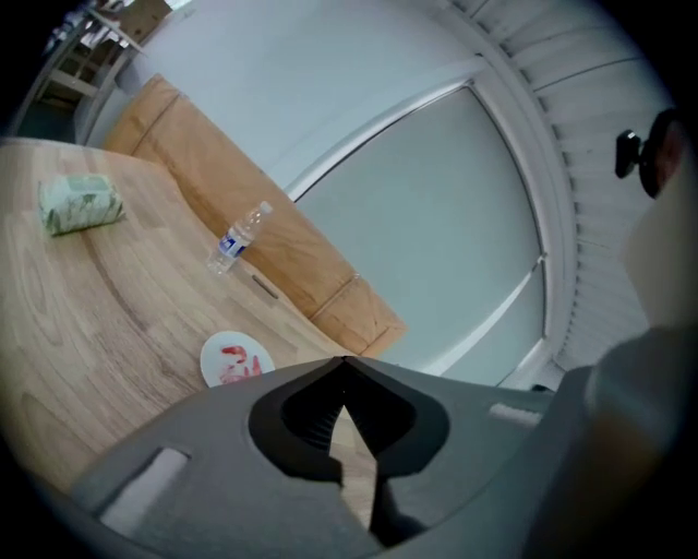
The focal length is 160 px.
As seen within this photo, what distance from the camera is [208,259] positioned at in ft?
1.231

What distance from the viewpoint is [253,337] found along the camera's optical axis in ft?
1.151

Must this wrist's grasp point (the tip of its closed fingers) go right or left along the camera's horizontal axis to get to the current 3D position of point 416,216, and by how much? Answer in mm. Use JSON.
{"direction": "right", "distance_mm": 378}

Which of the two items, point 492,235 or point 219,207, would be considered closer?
point 219,207

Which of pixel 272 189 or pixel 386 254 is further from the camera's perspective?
pixel 386 254

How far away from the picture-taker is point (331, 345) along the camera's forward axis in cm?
63.6

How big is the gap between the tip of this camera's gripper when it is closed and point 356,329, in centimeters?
67.1

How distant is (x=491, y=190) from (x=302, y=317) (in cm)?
143.5

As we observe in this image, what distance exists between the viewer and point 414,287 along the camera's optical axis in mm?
986

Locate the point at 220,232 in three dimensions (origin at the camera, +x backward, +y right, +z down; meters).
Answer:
(-0.534, -0.488, -0.180)

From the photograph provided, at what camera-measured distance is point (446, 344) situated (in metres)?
1.195

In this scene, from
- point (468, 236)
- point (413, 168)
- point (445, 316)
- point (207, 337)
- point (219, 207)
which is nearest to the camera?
point (207, 337)

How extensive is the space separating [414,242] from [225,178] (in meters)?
0.965

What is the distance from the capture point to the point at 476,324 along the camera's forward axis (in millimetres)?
1193

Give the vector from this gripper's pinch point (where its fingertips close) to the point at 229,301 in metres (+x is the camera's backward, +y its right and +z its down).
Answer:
(-0.252, -0.304, 0.005)

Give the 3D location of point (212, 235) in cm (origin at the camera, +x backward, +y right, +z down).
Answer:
(-46.4, -46.5, -14.9)

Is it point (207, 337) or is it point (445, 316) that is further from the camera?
point (445, 316)

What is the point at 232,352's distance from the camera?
26.9cm

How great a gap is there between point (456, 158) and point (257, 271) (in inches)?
49.36

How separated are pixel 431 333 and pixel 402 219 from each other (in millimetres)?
848

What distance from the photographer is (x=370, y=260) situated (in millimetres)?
896

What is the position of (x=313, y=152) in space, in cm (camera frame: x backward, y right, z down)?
(-54.6, -13.2, -49.4)

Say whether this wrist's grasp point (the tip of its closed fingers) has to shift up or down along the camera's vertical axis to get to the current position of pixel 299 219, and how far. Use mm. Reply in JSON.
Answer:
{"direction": "up", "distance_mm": 270}

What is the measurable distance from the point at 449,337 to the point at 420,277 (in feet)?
2.147

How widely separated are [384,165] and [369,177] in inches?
4.35

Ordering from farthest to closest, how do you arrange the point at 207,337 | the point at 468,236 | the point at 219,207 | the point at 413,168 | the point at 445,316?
the point at 445,316
the point at 468,236
the point at 413,168
the point at 219,207
the point at 207,337

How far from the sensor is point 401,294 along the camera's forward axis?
0.987 m
